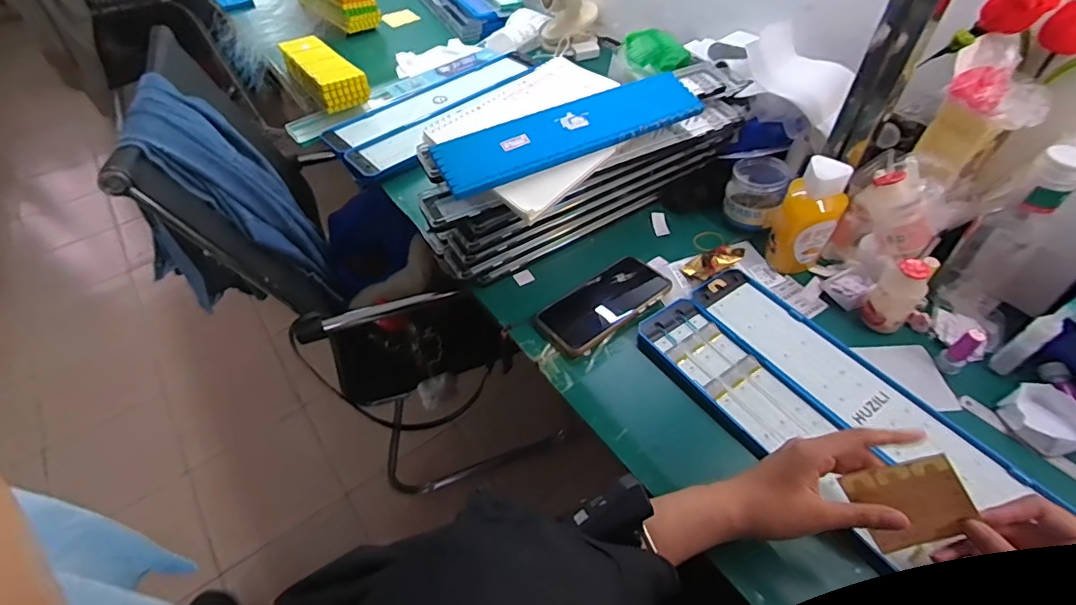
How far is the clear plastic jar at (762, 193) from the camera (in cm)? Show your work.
Opposite edges: (757, 157), (757, 230)
Real size: about 10.3 cm
Apparent size = 230 - 157 = 73 px
Focal length: about 520 px
Depth = focal length * real size / apparent size = 520 * 10.3 / 73 = 73.4 cm
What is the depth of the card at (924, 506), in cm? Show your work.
Opposite edges: (849, 501), (957, 474)
Real size: about 8.8 cm
Apparent size = sqrt((957 - 849)^2 + (501 - 474)^2) = 111 px
Depth = focal length * real size / apparent size = 520 * 8.8 / 111 = 41.2 cm
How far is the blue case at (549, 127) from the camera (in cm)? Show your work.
Opposite edges: (440, 174), (690, 91)
Real size: about 32.4 cm
Apparent size = sqrt((690 - 440)^2 + (174 - 91)^2) = 263 px
Depth = focal length * real size / apparent size = 520 * 32.4 / 263 = 64.1 cm
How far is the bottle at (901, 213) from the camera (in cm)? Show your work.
Opposite edges: (887, 171), (911, 257)
Real size: about 10.5 cm
Apparent size = sqrt((911 - 887)^2 + (257 - 171)^2) = 89 px
Depth = focal length * real size / apparent size = 520 * 10.5 / 89 = 61.3 cm
